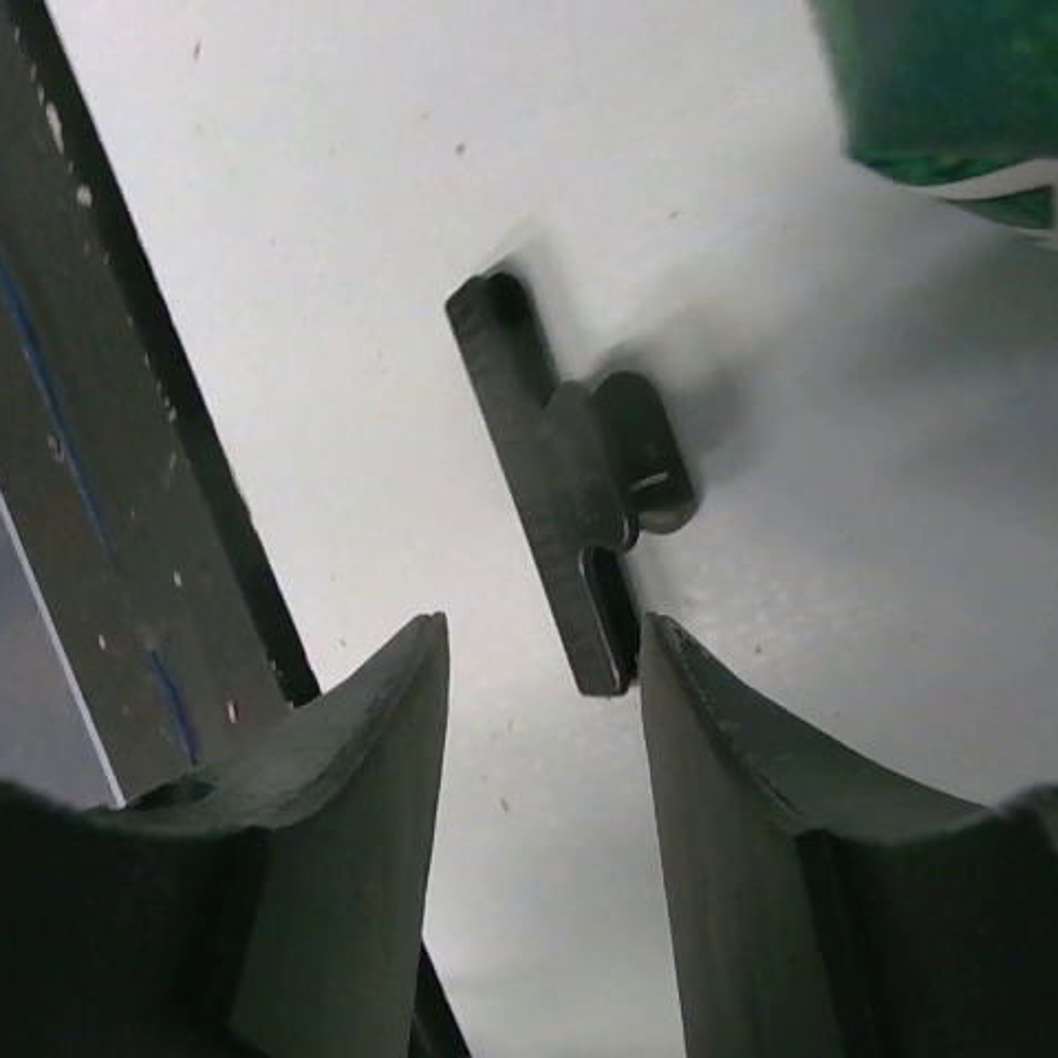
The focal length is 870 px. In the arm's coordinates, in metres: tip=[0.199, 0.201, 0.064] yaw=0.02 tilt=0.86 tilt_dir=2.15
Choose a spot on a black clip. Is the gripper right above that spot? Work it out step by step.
Black clip: at (591, 461)
Going straight down, the gripper lands at: (672, 569)
Offset right in the image ≈ -0.009 m
Offset up in the image ≈ 0.025 m
Image right, in the arm's axes = (cos(yaw), sin(yaw)) = (cos(0.02), sin(0.02)) = (1.000, 0.020)
Image up, in the arm's axes = (-sin(yaw), cos(yaw)) = (-0.020, 1.000)
Move = offset right * image right + offset up * image up = -0.009 * (1.000, 0.020) + 0.025 * (-0.020, 1.000) = (-0.009, 0.025) m
Goal = tip + move = (0.199, 0.201) + (-0.009, 0.025) = (0.190, 0.226) m
Length of the move = sqrt((-0.009)^2 + 0.025^2) = 0.027 m
Lined up (within 0.02 m)? 0.027 >= 0.02, so no
